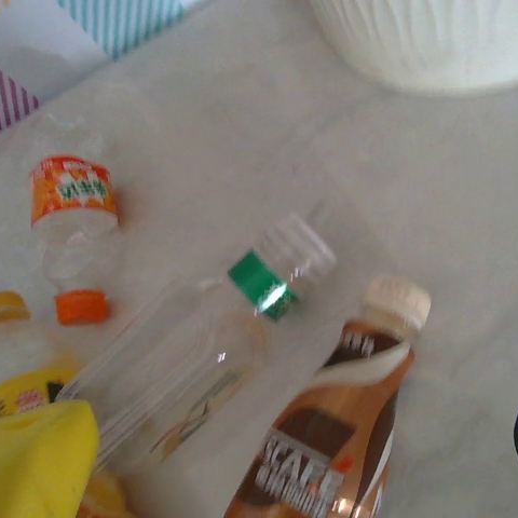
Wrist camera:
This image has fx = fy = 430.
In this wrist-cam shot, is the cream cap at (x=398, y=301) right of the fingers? Yep
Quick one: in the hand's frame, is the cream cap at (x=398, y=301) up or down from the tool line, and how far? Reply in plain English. The TCP, moving up or down in the gripper's own frame to center on the cream cap at (x=398, y=301), needs to go 3.6 cm down.
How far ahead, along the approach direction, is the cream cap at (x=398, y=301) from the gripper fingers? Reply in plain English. In the gripper's forward direction, the gap from the tips to the cream cap at (x=398, y=301) measures 10.8 cm.
